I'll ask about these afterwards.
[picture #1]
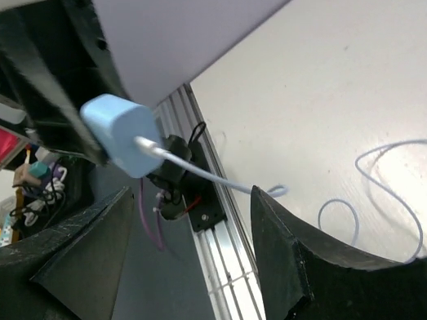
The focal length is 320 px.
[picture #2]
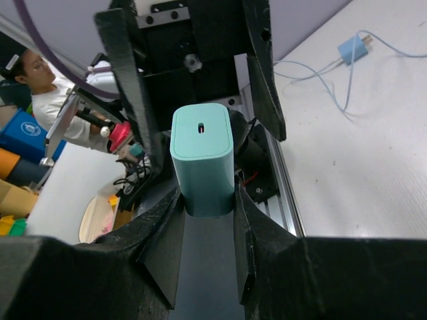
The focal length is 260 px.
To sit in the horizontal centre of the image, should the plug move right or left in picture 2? Left
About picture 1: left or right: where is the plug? Left
